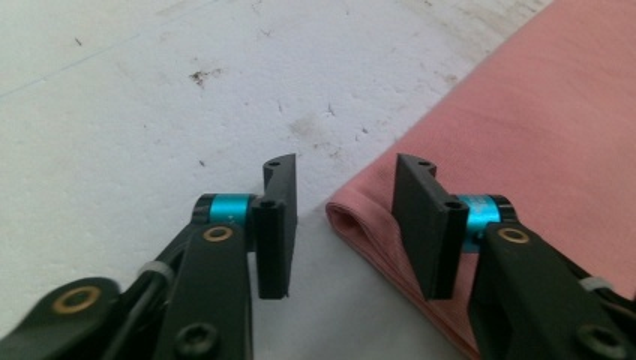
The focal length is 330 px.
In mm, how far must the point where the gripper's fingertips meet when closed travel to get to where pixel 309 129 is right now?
32

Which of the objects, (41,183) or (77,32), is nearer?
(41,183)

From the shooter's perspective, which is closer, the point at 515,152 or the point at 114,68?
the point at 515,152

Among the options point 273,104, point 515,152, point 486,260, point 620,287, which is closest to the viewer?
point 486,260

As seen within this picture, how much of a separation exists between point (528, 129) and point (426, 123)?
0.038 metres

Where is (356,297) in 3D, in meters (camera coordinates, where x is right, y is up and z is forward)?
(0.012, -0.036, 0.100)

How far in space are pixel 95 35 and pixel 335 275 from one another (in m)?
0.151

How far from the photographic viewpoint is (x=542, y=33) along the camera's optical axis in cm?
16.8

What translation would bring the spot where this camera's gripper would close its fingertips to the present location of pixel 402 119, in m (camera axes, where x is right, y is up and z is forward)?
(0.026, 0.028, 0.026)

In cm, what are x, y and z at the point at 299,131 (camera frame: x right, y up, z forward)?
(-0.8, 1.9, 13.0)

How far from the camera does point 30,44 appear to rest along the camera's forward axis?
0.141 m

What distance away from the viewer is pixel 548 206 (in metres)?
0.103

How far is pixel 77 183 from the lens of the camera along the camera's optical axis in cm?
11.1

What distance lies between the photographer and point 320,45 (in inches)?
6.14

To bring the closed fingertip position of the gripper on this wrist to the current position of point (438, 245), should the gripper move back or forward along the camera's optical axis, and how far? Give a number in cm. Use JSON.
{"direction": "back", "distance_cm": 3.9}

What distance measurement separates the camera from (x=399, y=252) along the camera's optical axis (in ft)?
0.301

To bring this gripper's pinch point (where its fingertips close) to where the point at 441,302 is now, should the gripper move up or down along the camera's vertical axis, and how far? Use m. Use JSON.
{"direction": "down", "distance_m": 0.031}

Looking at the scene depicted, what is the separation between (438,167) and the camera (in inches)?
4.28

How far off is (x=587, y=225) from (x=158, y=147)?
0.147 metres

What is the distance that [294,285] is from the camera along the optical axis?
101 mm

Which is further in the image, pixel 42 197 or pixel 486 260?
pixel 42 197

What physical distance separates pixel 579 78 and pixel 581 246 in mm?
93

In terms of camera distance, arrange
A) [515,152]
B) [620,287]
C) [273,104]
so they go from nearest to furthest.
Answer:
[620,287] → [515,152] → [273,104]

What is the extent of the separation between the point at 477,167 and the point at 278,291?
77 mm

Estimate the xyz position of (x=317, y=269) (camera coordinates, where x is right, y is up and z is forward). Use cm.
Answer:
(0.0, -2.8, 10.4)

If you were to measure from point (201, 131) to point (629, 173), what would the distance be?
0.512 ft

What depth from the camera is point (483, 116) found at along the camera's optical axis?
0.411 ft
